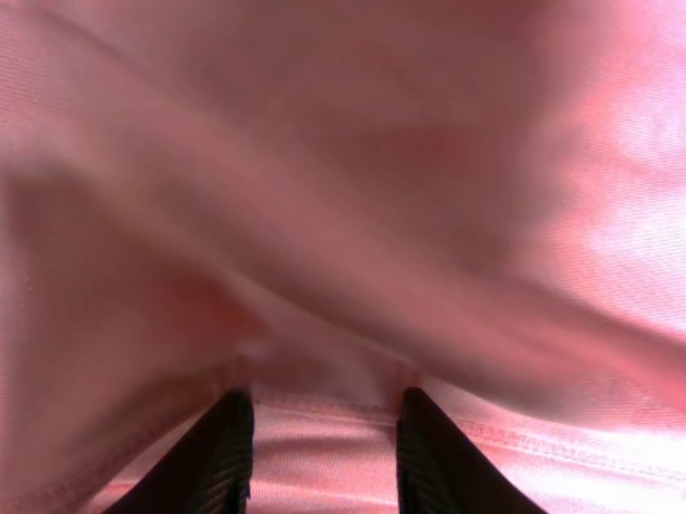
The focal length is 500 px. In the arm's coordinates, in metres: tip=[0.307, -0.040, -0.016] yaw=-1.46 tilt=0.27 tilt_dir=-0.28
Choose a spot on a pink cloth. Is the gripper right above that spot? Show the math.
Pink cloth: pixel (321, 180)
Spot straight below the gripper: (307, 404)
Offset right in the picture ≈ 0.002 m
Offset up in the picture ≈ 0.044 m
Picture right, in the arm's axes = (cos(yaw), sin(yaw)) = (cos(-1.46), sin(-1.46)) = (0.111, -0.994)
Picture up, in the arm's axes = (-sin(yaw), cos(yaw)) = (0.994, 0.111)
Move = offset right × picture right + offset up × picture up = 0.002 × (0.111, -0.994) + 0.044 × (0.994, 0.111) = (0.044, 0.003) m
New position = tip + move = (0.307, -0.040) + (0.044, 0.003) = (0.351, -0.037) m
Distance to move = √(0.044² + 0.003²) = 0.044 m
Lined up (within 0.02 m)? 0.044 ≥ 0.02, so no
